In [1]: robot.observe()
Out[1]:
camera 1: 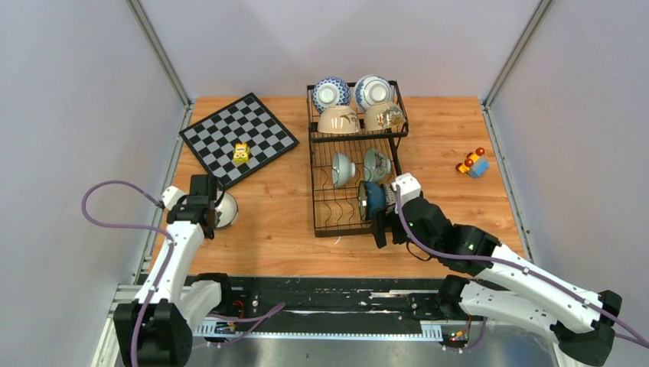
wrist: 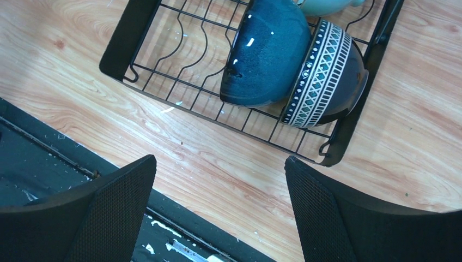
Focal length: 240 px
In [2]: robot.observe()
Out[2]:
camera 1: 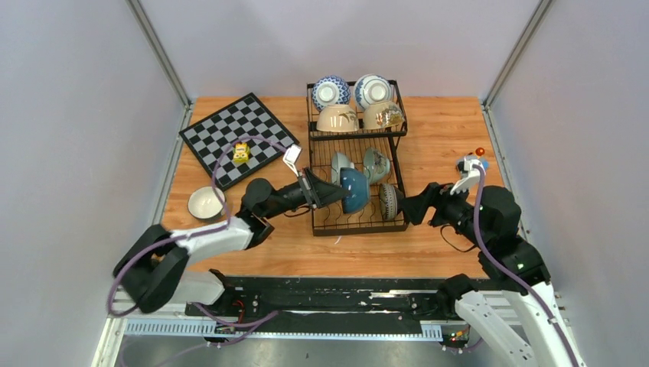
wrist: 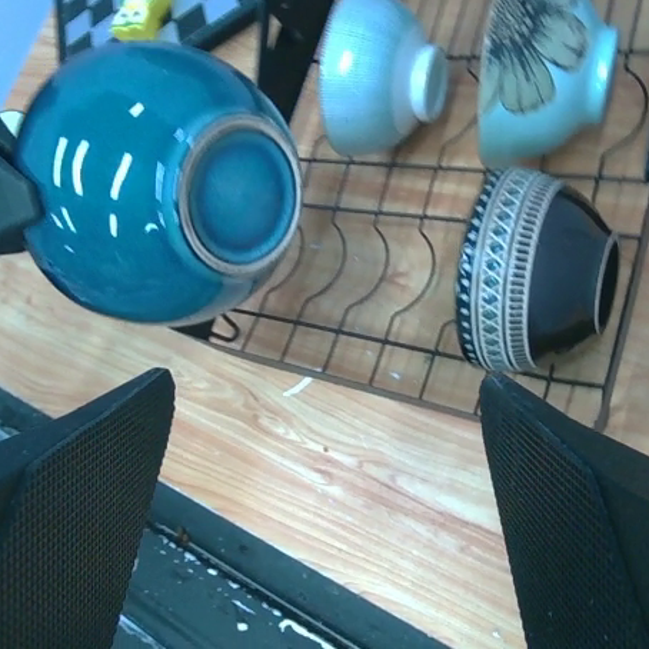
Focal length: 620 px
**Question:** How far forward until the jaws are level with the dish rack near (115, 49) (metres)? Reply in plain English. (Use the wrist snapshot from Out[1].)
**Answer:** 0.169 metres from the fingertips.

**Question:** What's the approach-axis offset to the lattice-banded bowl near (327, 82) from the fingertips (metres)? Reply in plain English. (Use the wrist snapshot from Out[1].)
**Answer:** It's 0.078 metres.

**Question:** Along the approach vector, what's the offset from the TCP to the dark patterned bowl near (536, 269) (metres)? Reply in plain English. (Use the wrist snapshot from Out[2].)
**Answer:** It's 0.114 metres.

